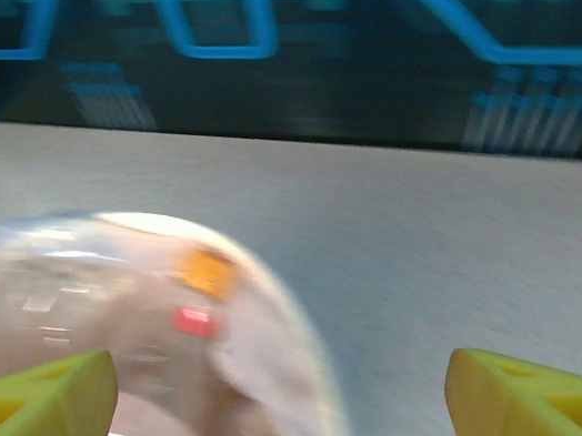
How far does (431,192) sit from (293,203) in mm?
180

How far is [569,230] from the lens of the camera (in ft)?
1.68

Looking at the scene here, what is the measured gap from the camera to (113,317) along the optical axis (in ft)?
0.73

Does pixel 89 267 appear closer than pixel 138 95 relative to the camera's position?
Yes

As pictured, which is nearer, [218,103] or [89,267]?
[89,267]

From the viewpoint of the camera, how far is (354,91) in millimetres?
565

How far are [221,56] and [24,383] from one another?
0.55 m

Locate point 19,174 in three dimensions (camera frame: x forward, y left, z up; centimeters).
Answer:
(70.9, 45.8, 7.3)

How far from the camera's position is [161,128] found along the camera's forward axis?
711mm

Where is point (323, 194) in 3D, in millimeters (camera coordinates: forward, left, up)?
(593, -44, 32)

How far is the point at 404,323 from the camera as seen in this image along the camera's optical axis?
0.48 m

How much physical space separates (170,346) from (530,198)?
0.49m

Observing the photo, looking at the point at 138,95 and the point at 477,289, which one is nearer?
the point at 477,289

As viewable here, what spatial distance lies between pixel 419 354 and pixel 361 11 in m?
0.37

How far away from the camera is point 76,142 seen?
734 millimetres

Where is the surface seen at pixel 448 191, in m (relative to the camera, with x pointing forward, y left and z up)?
(0.567, -0.202, 0.035)

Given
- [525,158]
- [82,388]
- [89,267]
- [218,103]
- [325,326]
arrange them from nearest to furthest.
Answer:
[82,388], [89,267], [325,326], [525,158], [218,103]

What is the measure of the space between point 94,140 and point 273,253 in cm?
40.2

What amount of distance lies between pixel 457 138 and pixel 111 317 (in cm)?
51.0

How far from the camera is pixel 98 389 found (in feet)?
0.28

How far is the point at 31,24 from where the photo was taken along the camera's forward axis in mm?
595

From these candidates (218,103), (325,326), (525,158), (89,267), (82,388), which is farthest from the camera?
(218,103)

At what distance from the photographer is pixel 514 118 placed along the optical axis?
1.779ft
